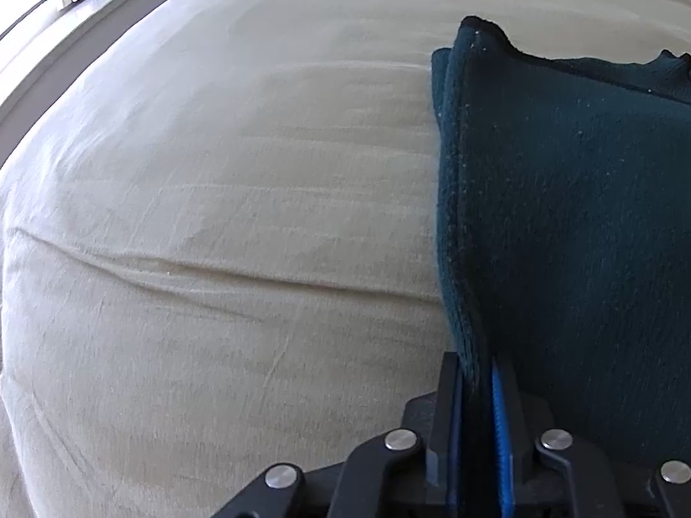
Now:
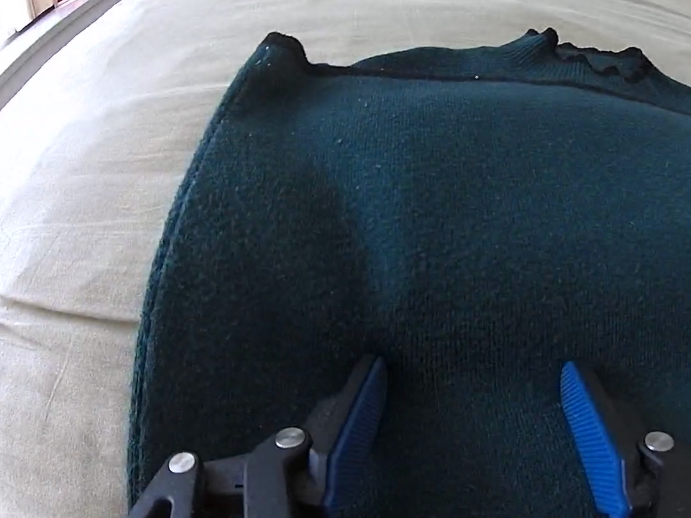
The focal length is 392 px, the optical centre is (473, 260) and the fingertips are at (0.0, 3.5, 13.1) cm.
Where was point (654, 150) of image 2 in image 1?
out of view
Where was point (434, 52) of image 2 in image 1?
[600, 63]
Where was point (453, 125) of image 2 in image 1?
[661, 136]
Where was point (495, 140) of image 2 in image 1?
[690, 154]
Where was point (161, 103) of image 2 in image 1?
[338, 75]
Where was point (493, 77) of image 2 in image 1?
[658, 93]
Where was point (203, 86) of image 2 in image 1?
[383, 63]
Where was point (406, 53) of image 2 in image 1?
[579, 61]
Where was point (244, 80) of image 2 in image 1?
[464, 62]
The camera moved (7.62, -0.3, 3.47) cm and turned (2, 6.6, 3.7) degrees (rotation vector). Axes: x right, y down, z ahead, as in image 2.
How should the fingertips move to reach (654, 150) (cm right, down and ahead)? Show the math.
In image 1: out of view, so can't triangulate
Depth: about 17.0 cm
Right of the camera: about 8.8 cm
Down from the camera: about -5.3 cm
Offset = (right, down, depth) - fingertips = (8.8, -5.3, 17.0) - (0.0, 3.5, 13.1) = (8.8, -8.8, 3.9) cm
Between the fingers? no
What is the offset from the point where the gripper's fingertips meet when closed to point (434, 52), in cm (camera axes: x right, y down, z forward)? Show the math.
In image 1: (600, 63)
Lens distortion: too large to triangulate
Depth: about 21.1 cm
Right of the camera: about -2.3 cm
Down from the camera: about -12.6 cm
Offset = (right, down, depth) - fingertips = (-2.3, -12.6, 21.1) - (0.0, 3.5, 13.1) = (-2.3, -16.1, 8.0) cm
Between the fingers? no
